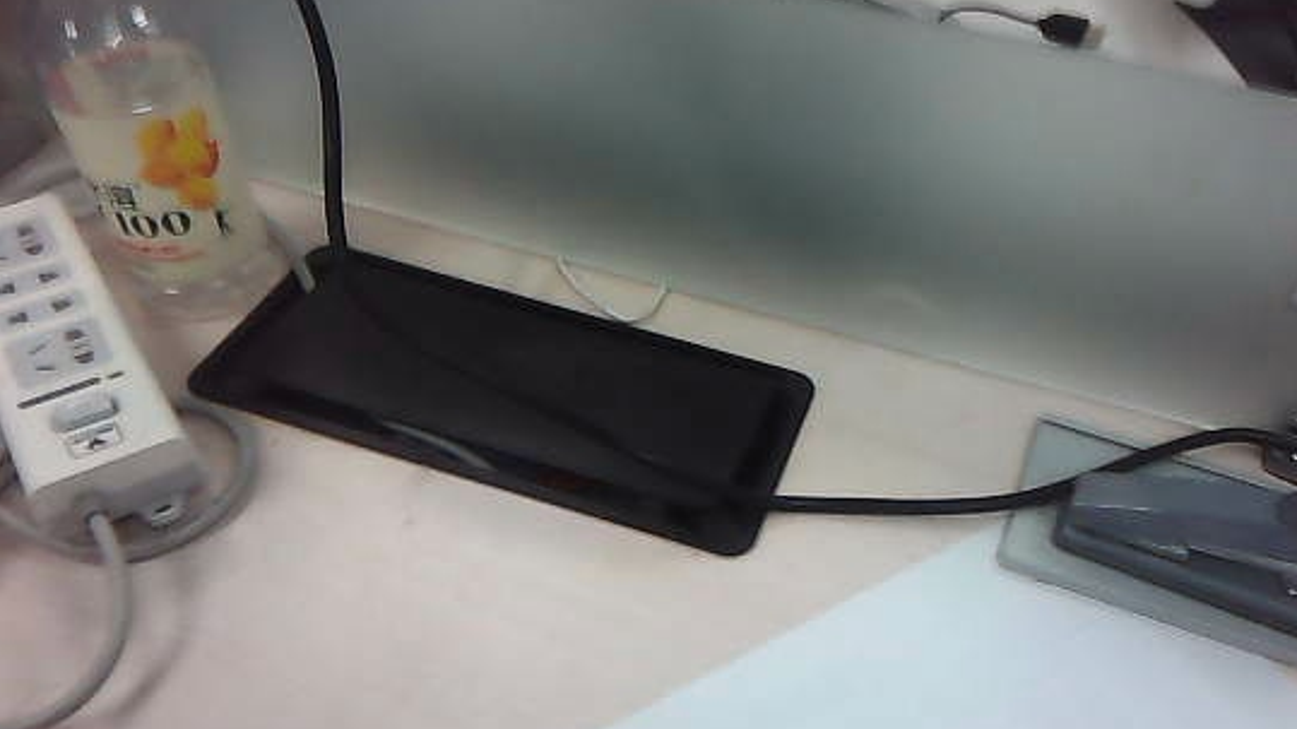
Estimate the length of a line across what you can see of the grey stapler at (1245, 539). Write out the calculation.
True span ≈ 5.0 cm
Opposite edges: (1220, 607), (1264, 490)
Span in the image = √((1264 − 1220)² + (607 − 490)²) = 125 px
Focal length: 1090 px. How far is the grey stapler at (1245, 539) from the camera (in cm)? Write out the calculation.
Depth = focal length × true span ÷ span in the image = 1090 × 5.0 ÷ 125 = 43.6 cm
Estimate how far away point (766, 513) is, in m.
0.457
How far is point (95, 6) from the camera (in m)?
0.419
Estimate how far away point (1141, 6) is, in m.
0.506
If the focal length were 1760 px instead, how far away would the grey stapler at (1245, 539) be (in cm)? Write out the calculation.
Depth = focal length × true span ÷ span in the image = 1760 × 5.0 ÷ 125 = 70.4 cm
